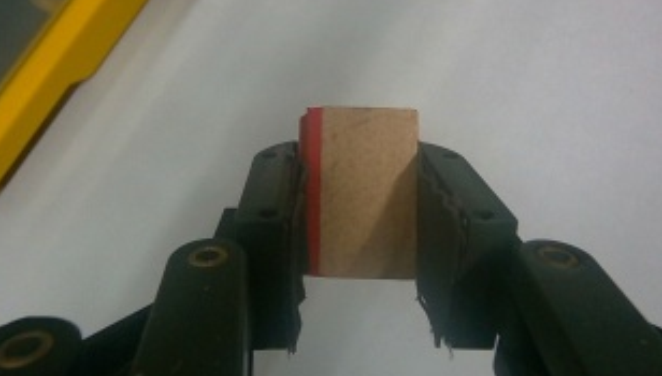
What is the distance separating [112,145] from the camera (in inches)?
7.98

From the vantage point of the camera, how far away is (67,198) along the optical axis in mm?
199

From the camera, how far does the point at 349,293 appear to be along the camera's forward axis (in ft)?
0.598

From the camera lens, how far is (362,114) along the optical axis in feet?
0.294

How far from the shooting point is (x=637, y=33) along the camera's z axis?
0.194 metres

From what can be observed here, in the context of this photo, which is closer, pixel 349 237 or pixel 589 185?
pixel 349 237

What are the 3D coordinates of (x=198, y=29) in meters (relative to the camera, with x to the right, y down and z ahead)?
(-0.062, -0.074, 0.211)

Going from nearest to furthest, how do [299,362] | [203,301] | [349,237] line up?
[203,301]
[349,237]
[299,362]

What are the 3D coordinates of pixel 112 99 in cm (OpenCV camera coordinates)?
(-10.0, -4.1, 20.7)

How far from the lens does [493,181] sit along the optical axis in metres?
0.187

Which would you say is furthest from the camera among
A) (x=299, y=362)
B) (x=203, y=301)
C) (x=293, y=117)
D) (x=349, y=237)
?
(x=293, y=117)

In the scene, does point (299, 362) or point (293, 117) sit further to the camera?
point (293, 117)

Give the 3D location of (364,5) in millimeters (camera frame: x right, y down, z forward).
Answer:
(15, -83, 207)

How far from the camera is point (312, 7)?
8.23 inches

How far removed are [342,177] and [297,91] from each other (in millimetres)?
119

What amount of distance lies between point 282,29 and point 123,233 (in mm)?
114

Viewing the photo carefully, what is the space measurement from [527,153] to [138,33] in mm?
181

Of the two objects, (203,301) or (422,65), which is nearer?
(203,301)

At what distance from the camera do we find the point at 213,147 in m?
0.199

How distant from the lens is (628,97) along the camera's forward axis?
0.621 ft

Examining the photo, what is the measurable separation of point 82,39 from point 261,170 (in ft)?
0.494

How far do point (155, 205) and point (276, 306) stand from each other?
0.447 feet

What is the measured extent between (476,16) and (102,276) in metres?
0.194
